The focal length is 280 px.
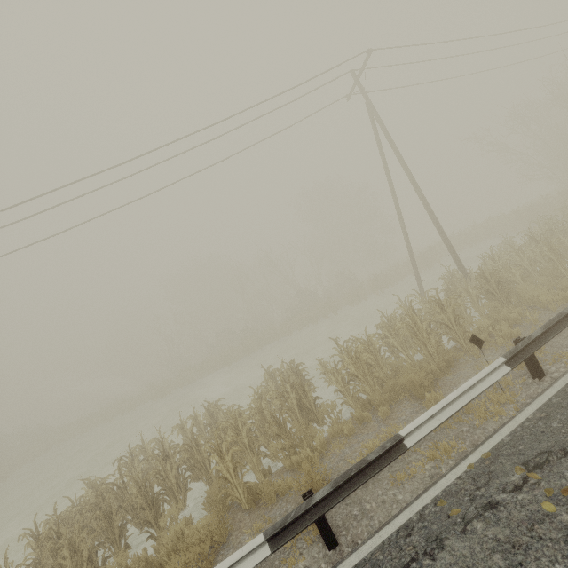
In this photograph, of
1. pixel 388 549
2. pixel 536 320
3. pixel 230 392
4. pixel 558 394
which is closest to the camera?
pixel 388 549

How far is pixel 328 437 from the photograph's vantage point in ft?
24.4

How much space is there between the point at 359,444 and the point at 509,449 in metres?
2.97

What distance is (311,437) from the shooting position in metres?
7.26

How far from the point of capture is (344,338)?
1830 cm

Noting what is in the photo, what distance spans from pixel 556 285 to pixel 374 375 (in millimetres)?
6375

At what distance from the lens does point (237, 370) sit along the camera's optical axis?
26047 millimetres

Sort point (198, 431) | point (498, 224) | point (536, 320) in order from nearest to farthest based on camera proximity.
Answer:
point (536, 320), point (198, 431), point (498, 224)

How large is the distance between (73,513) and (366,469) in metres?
9.29

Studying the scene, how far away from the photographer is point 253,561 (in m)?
3.87

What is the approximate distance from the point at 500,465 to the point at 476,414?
1.45m

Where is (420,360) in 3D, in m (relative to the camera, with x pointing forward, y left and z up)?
(8.95, -4.29, -2.42)

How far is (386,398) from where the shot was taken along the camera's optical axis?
24.3 feet

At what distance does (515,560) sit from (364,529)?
2013 millimetres

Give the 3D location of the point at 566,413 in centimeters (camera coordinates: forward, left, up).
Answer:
(436, -434, -198)

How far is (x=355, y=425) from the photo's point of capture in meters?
7.28

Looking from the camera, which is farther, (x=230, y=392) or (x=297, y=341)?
(x=297, y=341)

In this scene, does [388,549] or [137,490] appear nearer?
[388,549]

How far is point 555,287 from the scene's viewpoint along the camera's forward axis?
9.34 meters

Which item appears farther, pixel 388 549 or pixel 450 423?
pixel 450 423

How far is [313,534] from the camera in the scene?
15.4ft

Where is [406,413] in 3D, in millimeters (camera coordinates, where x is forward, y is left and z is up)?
(6703, -2880, -3048)

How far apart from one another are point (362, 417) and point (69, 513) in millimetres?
8942
